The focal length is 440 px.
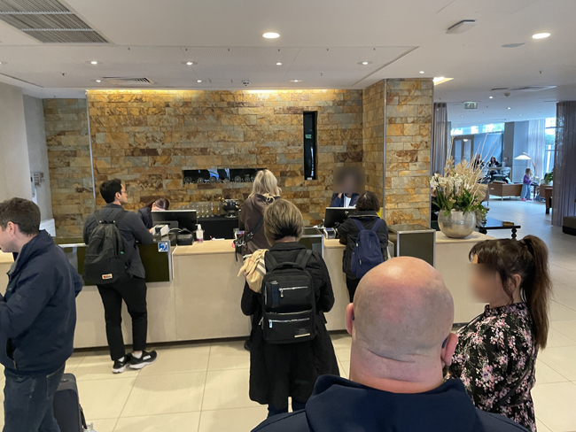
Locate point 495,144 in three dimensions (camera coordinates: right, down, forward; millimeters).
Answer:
(10969, -3765, 23031)

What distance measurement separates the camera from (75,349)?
420 cm

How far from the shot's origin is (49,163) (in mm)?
9391

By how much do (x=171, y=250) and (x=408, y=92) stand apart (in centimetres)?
504

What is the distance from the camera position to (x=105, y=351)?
4.21m

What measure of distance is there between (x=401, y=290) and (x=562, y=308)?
17.9 feet

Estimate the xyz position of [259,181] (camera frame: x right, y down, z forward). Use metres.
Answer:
(-0.27, -0.32, 4.05)

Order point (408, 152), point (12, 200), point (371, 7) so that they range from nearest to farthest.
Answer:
point (12, 200), point (371, 7), point (408, 152)

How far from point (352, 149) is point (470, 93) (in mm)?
3070

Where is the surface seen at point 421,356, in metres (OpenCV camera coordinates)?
(0.26, 0.27, 0.85)

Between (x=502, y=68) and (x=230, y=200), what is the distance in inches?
197

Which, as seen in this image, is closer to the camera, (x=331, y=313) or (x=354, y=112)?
(x=331, y=313)

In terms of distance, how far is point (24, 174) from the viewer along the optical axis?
763cm

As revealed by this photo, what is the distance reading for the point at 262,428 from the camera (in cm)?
87

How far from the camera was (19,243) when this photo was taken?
2104mm

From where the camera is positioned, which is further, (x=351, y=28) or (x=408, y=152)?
(x=408, y=152)

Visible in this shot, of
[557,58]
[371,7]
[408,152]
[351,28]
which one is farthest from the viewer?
[408,152]

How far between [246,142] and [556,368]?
6384 millimetres

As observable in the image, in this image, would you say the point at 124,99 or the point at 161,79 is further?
the point at 124,99

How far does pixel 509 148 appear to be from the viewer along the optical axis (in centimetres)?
2152

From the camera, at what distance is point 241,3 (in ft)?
11.1

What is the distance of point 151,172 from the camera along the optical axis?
848 cm

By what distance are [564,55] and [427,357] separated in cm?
620
